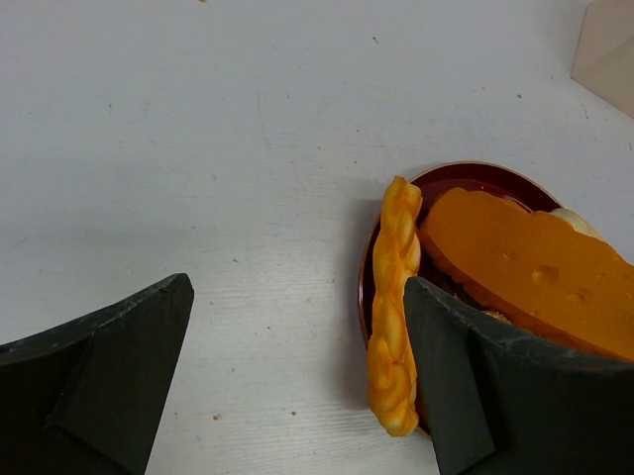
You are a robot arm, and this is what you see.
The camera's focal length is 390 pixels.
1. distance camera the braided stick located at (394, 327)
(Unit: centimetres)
About 31 cm
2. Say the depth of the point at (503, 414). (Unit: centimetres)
About 7 cm
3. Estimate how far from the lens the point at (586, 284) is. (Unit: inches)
About 12 in
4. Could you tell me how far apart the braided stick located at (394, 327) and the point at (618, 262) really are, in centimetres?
About 18 cm
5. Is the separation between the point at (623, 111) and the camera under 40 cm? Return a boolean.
False
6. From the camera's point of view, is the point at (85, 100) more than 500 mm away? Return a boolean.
False
